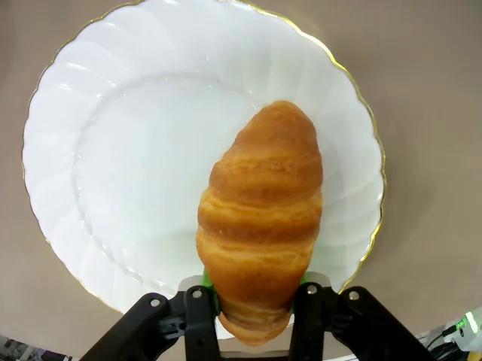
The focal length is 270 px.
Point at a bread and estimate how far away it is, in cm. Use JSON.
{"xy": [260, 219], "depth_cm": 10.1}
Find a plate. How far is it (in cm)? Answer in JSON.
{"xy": [114, 150], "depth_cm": 13.4}
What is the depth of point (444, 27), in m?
0.096
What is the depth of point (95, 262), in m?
0.166
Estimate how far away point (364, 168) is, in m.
0.123
